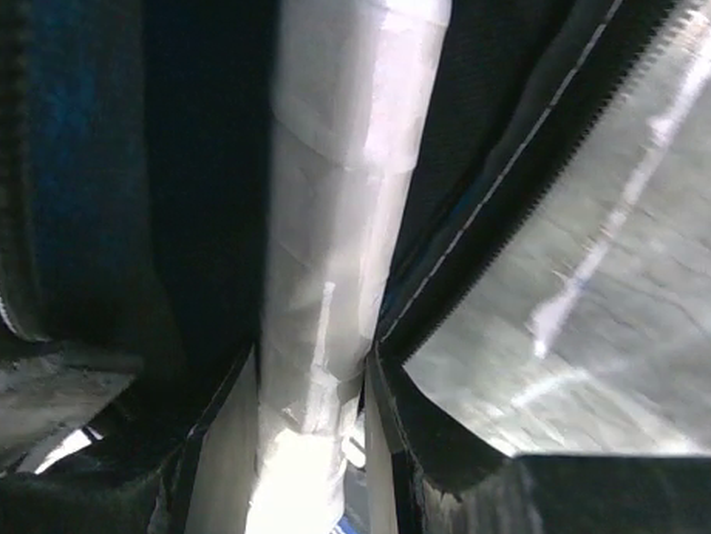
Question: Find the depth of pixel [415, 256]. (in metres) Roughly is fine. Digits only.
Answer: 0.16

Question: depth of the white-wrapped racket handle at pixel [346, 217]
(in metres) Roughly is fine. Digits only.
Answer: 0.11

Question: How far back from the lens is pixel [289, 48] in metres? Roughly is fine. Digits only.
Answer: 0.09

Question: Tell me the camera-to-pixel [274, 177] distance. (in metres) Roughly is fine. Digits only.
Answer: 0.11

